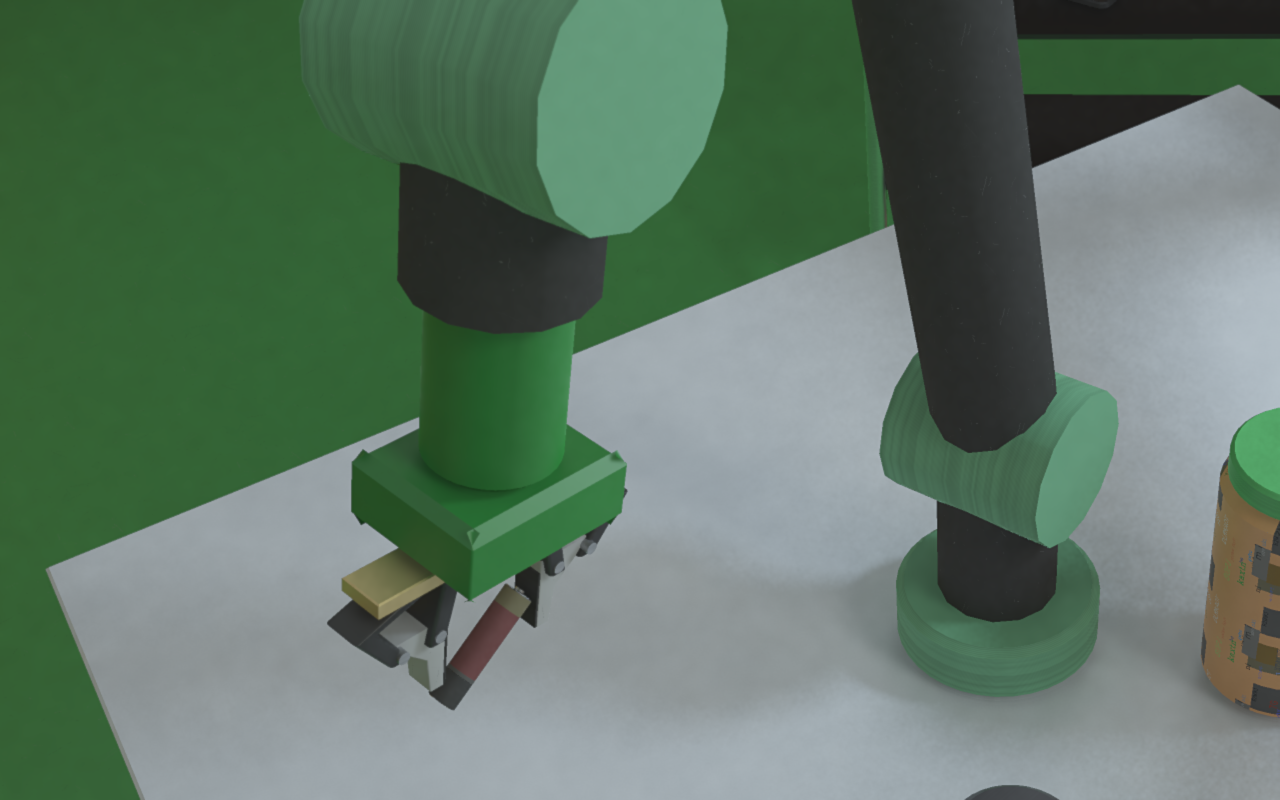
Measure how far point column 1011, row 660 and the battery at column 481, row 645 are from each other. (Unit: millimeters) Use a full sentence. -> From point column 1011, row 660 to the battery at column 481, row 645 it is 392 millimetres.
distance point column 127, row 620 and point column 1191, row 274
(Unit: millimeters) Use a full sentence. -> The real-world distance between point column 127, row 620 and point column 1191, row 274 is approximately 671 millimetres.
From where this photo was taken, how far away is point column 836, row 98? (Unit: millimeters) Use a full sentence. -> Judging by eye, point column 836, row 98 is 3182 millimetres from the camera.
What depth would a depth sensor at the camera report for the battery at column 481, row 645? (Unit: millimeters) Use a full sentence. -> From where the picture was taken, the battery at column 481, row 645 is about 639 millimetres away.
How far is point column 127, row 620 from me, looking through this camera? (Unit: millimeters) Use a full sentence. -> The camera depth at point column 127, row 620 is 1083 millimetres.
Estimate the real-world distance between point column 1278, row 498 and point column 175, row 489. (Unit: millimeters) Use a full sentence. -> A straight line from point column 1278, row 498 to point column 175, row 489 would be 1966 millimetres long.
